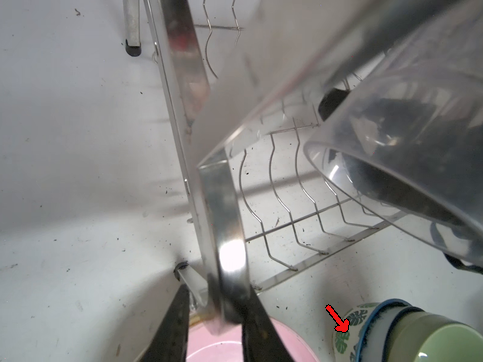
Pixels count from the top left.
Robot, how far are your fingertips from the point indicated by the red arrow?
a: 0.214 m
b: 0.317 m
a
